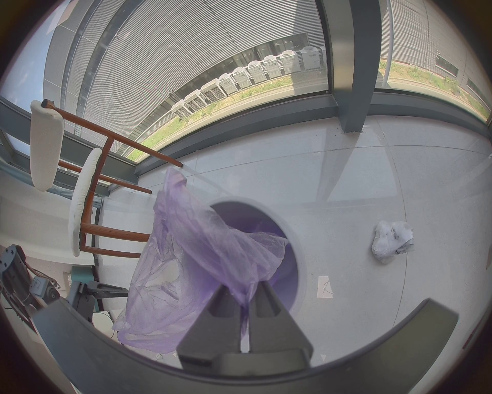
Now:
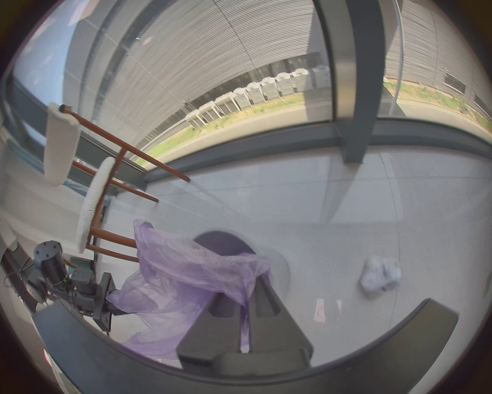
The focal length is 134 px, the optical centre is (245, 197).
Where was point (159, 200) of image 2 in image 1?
[152, 192]
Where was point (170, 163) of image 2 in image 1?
[161, 150]
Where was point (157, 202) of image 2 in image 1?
[150, 194]
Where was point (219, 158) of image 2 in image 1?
[212, 138]
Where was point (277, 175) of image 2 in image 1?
[274, 149]
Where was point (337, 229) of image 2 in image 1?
[342, 198]
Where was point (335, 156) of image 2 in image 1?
[333, 127]
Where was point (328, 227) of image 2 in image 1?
[333, 196]
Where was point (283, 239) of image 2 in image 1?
[288, 213]
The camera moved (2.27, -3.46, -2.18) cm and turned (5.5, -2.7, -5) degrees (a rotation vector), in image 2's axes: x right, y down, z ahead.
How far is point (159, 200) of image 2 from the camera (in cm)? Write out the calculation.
In image 1: (152, 192)
Lens distortion: too large to triangulate
Depth by eye ~ 85.5 cm
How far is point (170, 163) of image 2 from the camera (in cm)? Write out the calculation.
In image 1: (161, 150)
Lens distortion: too large to triangulate
Depth by eye ~ 84.0 cm
